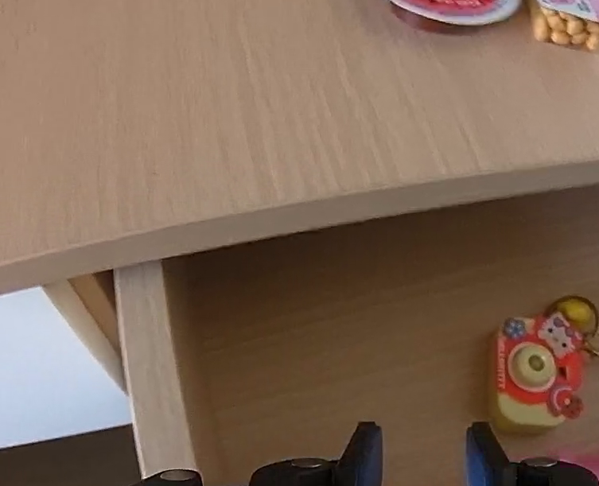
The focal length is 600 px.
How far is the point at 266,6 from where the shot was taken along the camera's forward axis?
26.7 cm

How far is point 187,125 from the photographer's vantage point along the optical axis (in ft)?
0.746

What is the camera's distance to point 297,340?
12.60 inches

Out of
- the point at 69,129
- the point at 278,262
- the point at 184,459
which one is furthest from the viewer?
the point at 278,262

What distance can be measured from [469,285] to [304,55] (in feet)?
0.544

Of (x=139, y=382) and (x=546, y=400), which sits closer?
(x=139, y=382)

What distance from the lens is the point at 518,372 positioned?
27.2cm

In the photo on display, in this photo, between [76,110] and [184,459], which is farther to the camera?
[76,110]

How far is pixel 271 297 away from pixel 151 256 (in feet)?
0.449

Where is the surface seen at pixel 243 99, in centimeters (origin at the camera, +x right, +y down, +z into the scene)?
(-2.3, -5.7, 23.4)

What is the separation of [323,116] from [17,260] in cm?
12.6

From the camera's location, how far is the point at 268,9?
26.6cm

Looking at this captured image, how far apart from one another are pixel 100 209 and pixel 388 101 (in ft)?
0.389

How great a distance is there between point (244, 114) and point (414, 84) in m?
0.071

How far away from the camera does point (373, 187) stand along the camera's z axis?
8.35 inches

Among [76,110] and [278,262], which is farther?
[278,262]

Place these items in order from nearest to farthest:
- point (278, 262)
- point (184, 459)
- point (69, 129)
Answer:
point (184, 459), point (69, 129), point (278, 262)

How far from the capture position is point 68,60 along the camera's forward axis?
0.814 ft

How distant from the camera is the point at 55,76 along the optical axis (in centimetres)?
24.3

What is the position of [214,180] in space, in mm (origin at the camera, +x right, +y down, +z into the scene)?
(-31, -22, 214)

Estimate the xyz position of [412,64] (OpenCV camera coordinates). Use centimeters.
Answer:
(4.6, -7.8, 24.8)

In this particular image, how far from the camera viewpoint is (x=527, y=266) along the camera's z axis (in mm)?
339

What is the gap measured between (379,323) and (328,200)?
0.133 m
